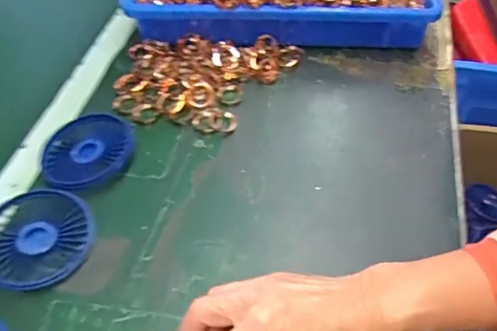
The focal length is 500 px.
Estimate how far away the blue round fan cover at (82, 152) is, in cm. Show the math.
Edges: (43, 152), (133, 152)
Actual span ≈ 8.8 cm
Span in pixels = 133 − 43 = 90 px
Depth = focal length × actual span / span in pixels = 500 × 8.8 / 90 = 48.9 cm
